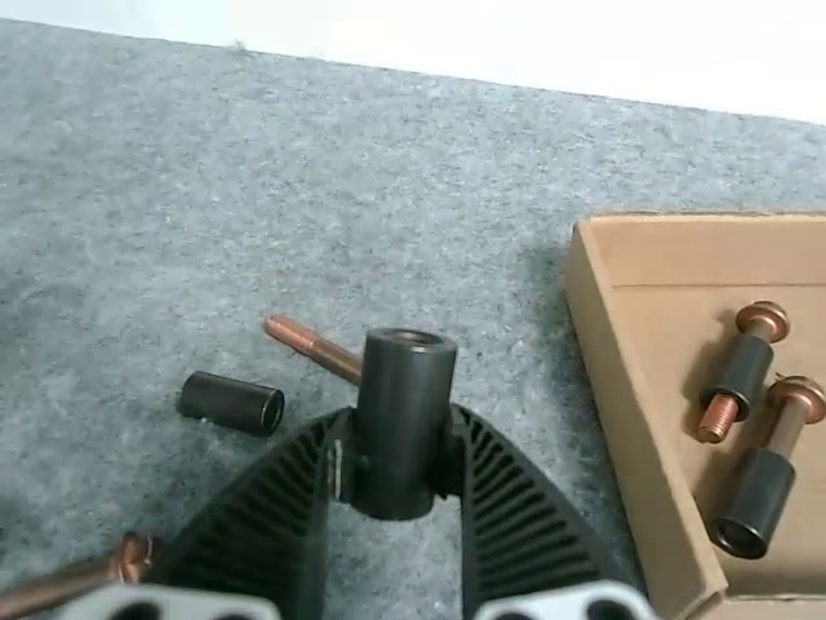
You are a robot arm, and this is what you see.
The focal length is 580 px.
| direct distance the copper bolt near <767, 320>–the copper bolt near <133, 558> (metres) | 0.248 |
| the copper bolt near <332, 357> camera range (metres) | 0.232 |
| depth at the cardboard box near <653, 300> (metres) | 0.268 |
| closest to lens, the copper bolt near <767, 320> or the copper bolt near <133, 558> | copper bolt near <133, 558> |
